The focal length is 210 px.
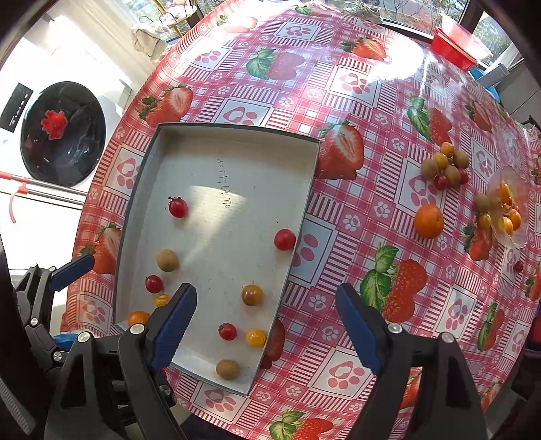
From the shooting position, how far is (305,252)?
0.220 meters

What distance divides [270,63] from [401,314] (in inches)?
15.63

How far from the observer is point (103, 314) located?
254mm

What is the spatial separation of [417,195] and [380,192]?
0.053 m

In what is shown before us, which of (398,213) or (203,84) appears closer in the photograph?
(398,213)

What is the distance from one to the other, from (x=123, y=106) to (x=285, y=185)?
1.536 m

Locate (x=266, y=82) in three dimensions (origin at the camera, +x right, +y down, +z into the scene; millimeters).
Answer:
(1, -216, 246)

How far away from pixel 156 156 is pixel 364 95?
0.301 meters

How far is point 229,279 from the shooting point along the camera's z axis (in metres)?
0.225

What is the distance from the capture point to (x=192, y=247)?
9.25 inches

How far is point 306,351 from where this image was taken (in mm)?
209

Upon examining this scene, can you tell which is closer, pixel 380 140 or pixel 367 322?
pixel 367 322

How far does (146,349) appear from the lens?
62mm

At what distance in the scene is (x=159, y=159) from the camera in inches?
9.88

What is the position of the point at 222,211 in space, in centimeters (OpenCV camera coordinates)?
(-4.9, -2.2, 23.2)

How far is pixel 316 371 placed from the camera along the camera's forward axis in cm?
20.4

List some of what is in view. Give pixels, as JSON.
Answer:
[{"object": "red basin", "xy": [453, 44]}]

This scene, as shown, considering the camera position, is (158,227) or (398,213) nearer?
(398,213)
